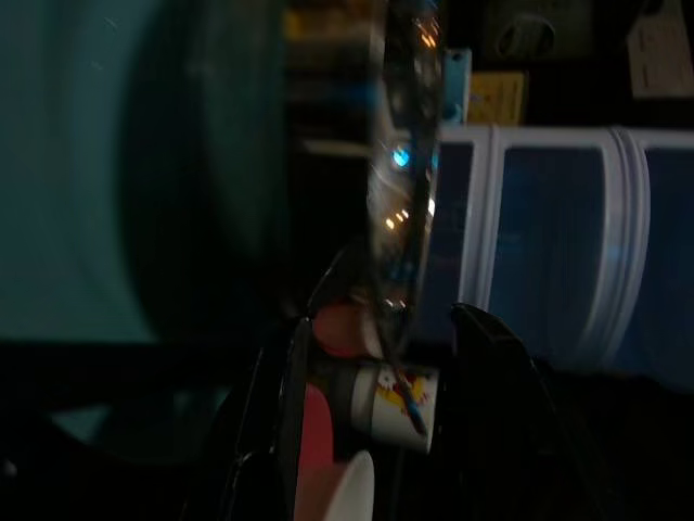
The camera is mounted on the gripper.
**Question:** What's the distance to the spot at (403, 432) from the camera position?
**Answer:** 40.6cm.

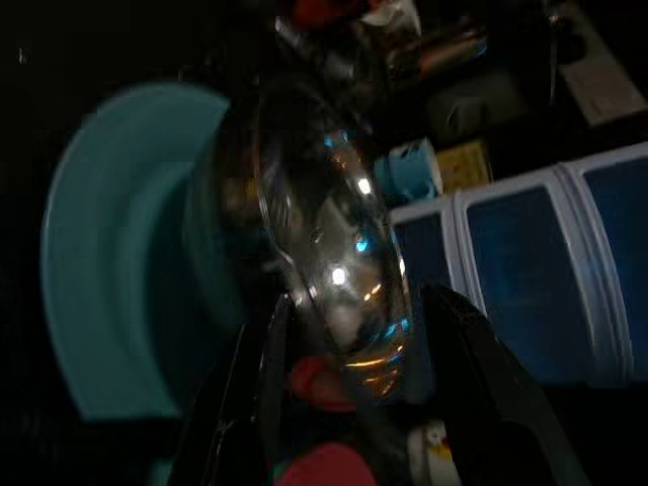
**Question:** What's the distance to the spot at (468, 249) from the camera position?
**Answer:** 38.7cm.

